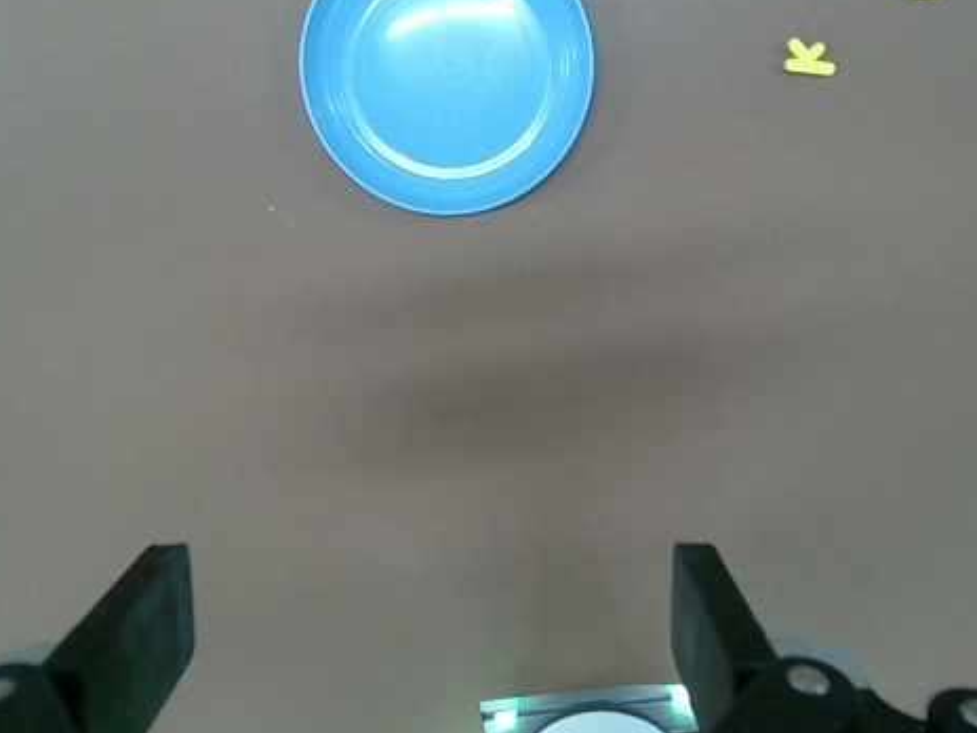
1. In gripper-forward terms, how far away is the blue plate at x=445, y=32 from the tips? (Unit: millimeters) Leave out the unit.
408
